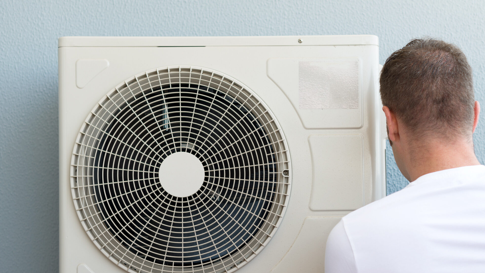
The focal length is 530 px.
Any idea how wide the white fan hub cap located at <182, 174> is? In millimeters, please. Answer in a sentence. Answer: The breadth of the white fan hub cap located at <182, 174> is about 94 millimeters.
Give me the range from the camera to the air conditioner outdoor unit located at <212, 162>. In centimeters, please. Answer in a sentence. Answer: Looking through the camera, the air conditioner outdoor unit located at <212, 162> is about 109.0 centimeters away.
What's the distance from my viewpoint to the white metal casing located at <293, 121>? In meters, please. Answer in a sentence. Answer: Relative to the camera, the white metal casing located at <293, 121> sits at a depth of 1.125 meters.
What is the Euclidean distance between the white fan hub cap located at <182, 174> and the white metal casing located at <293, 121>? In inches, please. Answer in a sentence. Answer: The distance from the white fan hub cap located at <182, 174> to the white metal casing located at <293, 121> is 10.2 inches.
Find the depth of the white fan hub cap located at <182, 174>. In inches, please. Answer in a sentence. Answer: From where the picture was taken, the white fan hub cap located at <182, 174> is about 42.0 inches away.
